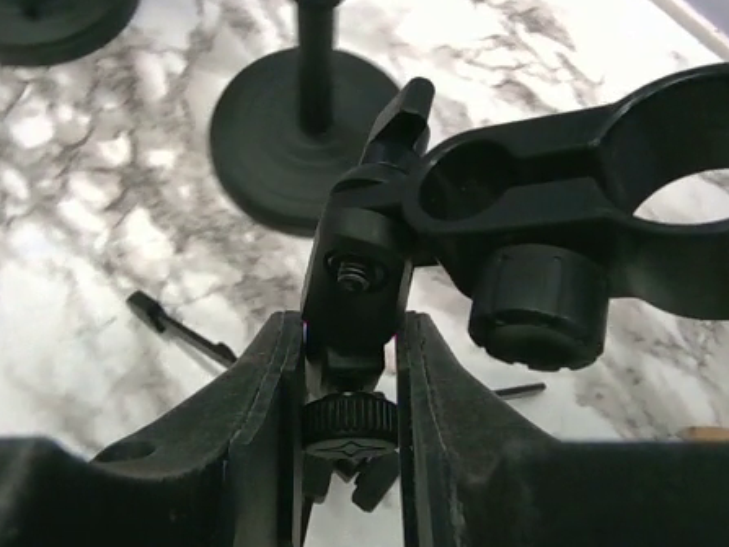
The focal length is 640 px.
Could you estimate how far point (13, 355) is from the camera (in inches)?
11.39

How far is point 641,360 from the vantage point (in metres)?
0.310

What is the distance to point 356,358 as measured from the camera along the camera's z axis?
13.1 cm

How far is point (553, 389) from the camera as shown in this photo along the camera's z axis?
30.2 cm

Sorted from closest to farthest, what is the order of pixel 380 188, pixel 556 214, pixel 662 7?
pixel 556 214 < pixel 380 188 < pixel 662 7

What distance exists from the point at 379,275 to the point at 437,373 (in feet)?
0.095

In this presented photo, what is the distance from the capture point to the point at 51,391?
0.285 metres

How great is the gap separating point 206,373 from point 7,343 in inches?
3.54

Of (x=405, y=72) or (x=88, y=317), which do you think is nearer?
(x=88, y=317)

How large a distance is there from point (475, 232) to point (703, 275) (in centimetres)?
3.6

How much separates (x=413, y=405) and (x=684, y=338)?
27.0 cm

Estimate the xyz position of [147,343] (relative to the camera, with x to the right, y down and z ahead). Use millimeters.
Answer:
(-99, 32, 296)

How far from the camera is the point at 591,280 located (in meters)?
0.104

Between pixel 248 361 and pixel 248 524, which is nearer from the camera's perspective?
pixel 248 524

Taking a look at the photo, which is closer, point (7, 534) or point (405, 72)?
point (7, 534)

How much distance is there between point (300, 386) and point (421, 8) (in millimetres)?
315

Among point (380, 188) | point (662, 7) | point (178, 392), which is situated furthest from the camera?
point (662, 7)

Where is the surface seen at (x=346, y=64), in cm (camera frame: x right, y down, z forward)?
(-1.0, -11.2, 34.1)

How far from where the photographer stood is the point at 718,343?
1.037 ft

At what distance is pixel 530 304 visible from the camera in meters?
0.102

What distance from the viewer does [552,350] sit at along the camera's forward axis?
0.108m

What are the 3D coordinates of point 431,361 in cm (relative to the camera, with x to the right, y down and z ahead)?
(1.1, 1.5, 10.8)
